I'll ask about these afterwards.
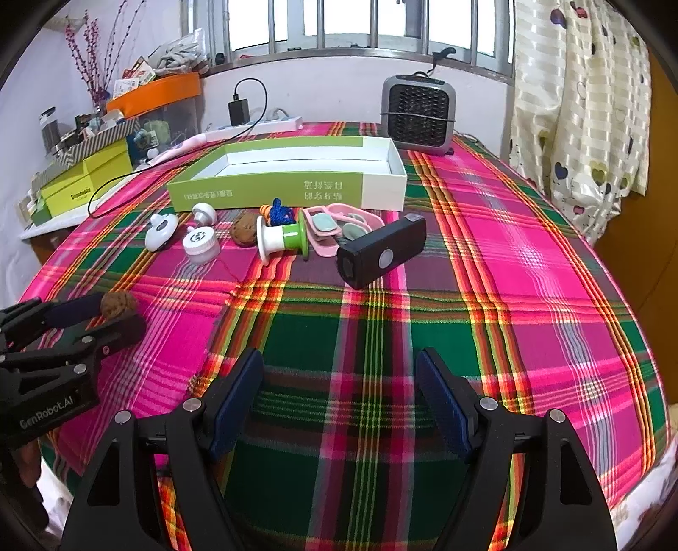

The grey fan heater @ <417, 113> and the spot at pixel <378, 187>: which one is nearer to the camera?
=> the spot at pixel <378, 187>
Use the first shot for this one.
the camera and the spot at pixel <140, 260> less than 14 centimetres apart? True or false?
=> false
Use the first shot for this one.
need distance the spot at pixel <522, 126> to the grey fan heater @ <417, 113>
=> 46.2 centimetres
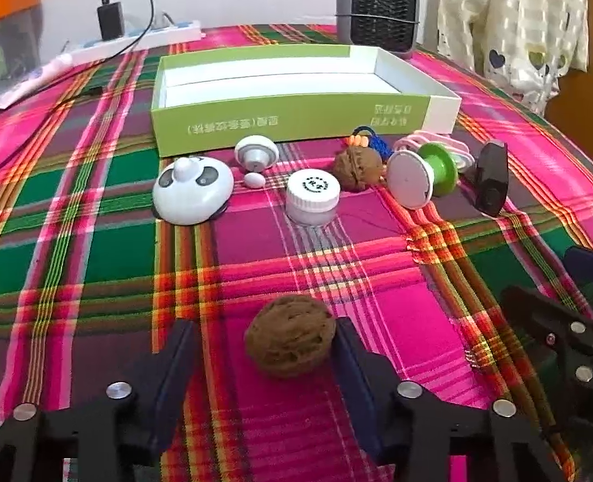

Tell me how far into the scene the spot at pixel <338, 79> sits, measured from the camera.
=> 32.5 centimetres
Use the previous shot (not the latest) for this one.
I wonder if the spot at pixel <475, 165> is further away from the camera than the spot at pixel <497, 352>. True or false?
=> true
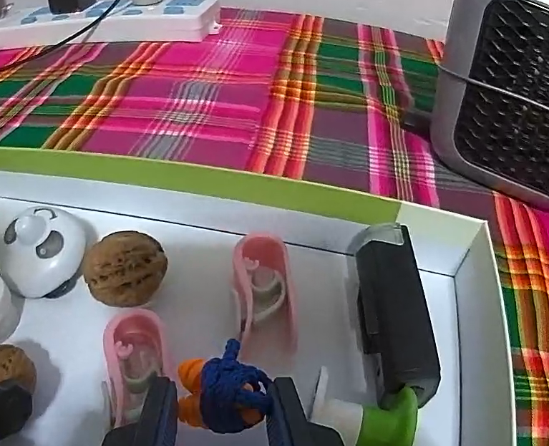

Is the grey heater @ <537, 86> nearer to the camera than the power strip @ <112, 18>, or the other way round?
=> the grey heater
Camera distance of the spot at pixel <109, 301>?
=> 15.3 centimetres
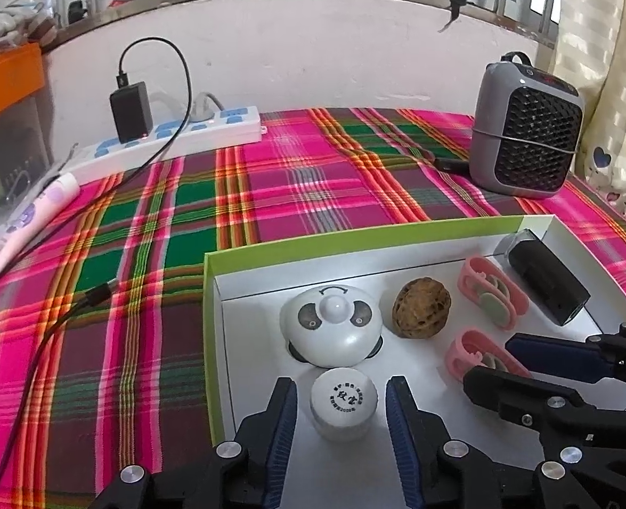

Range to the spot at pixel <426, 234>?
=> 18.2 centimetres
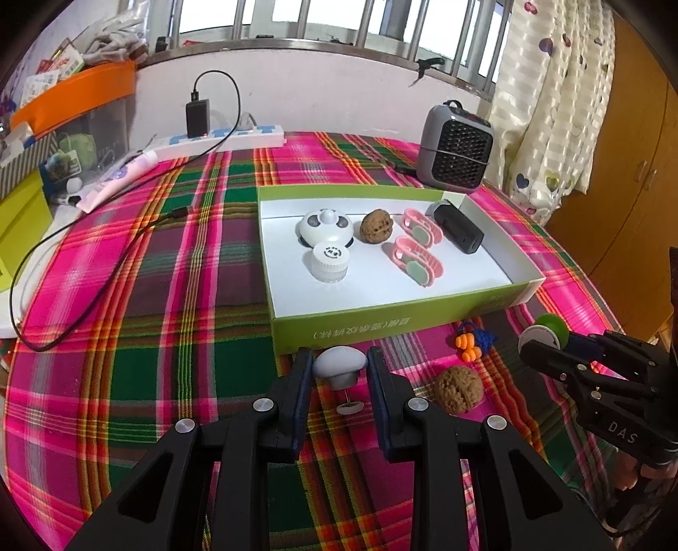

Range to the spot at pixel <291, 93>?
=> 45.0 centimetres
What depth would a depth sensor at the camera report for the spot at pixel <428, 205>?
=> 27.6 centimetres
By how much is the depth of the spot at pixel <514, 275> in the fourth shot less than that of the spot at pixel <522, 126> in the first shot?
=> 29.3 centimetres
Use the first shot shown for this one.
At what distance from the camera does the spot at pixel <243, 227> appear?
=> 17.5 centimetres
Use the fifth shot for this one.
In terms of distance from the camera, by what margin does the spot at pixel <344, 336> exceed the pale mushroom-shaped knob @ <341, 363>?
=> 3.9 centimetres
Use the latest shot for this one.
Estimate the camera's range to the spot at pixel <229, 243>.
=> 20.6 centimetres
